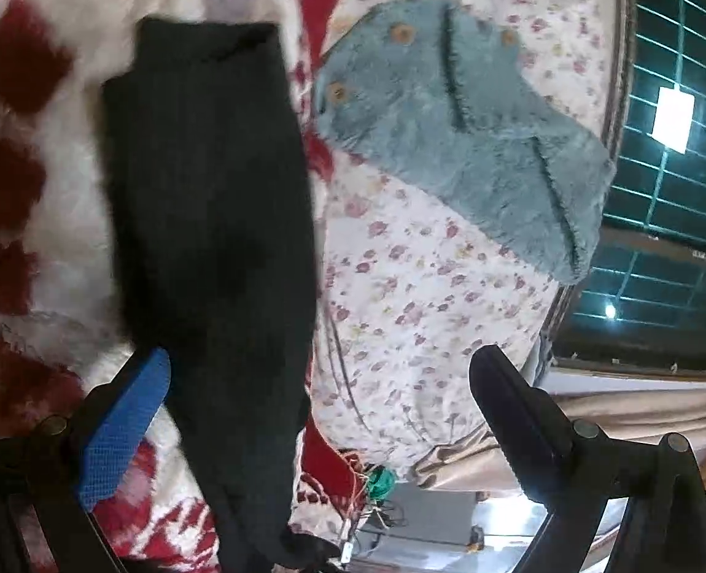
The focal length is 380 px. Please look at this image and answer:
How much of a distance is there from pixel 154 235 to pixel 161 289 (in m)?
0.021

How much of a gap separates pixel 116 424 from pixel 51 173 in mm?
71

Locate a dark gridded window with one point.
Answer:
[694,154]

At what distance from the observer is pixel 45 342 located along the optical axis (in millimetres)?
86

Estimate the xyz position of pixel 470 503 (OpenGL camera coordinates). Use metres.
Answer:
(0.516, -0.935, -1.378)

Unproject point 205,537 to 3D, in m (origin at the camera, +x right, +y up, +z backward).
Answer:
(-0.094, -0.176, -0.203)

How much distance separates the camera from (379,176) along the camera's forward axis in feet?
1.674

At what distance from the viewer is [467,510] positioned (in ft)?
4.454

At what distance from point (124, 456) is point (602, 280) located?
1601 millimetres

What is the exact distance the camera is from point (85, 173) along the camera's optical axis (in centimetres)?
9.0

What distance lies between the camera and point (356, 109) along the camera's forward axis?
1.405ft

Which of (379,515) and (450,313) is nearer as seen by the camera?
(450,313)

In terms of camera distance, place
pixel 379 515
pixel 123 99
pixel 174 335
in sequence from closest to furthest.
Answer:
pixel 123 99
pixel 174 335
pixel 379 515

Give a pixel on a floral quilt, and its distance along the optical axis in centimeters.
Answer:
(417, 307), 70.5 centimeters

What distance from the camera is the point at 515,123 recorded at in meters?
0.481

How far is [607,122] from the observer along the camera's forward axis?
30.61 inches

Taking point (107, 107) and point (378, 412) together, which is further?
point (378, 412)

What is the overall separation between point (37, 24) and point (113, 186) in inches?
2.41

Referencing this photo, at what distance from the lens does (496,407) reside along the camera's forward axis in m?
0.098
